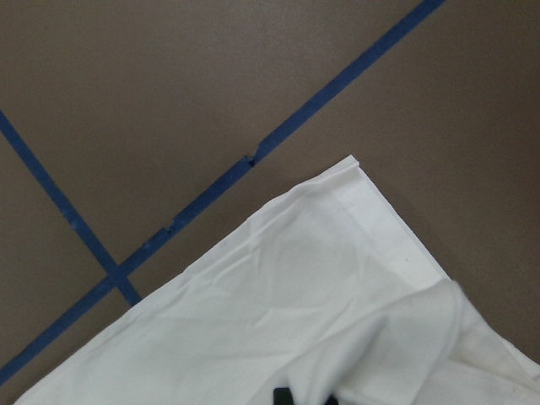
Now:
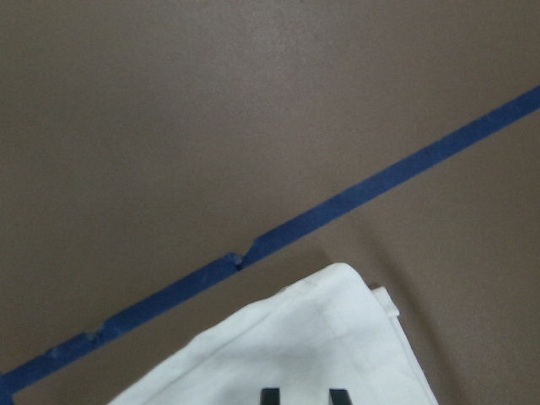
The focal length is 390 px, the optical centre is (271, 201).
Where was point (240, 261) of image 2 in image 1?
[251, 159]
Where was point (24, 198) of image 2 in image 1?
[108, 153]
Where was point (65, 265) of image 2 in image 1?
[142, 188]
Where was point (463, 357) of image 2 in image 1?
[419, 189]
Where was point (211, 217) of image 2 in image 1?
[227, 136]
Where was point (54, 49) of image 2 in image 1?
[104, 54]
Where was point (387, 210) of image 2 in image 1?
[345, 102]
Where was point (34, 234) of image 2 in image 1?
[118, 173]
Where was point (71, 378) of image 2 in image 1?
[161, 258]
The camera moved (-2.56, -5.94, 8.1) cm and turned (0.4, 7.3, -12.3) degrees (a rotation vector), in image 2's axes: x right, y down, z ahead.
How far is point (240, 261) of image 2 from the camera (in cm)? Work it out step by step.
Same point in image 1: (251, 159)
Lens distortion: small
With the camera's turn undone = (251, 159) rotated by (-0.4, -7.3, 12.3) degrees = (210, 152)
Parallax in y = 152 - 261 = -109 px
Pixels from centre = 152 - 201 = -49 px
Depth = (focal length * move down - pixels from centre * move ahead) / parallax = (390 * (-5.94) - (-49) * 8.1) / (-109) = (-2316.6 - (-396.9)) / (-109) = -1919.7 / (-109) = 17.6 cm
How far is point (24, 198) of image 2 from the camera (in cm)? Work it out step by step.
Same point in image 1: (108, 153)
Lens distortion: small
With the camera's turn undone = (108, 153) rotated by (-0.4, -7.3, 12.3) degrees = (62, 112)
Parallax in y = 112 - 198 = -86 px
Pixels from centre = 112 - 201 = -89 px
Depth = (focal length * move down - pixels from centre * move ahead) / parallax = (390 * (-5.94) - (-89) * 8.1) / (-86) = (-2316.6 - (-720.9)) / (-86) = -1595.7 / (-86) = 18.6 cm
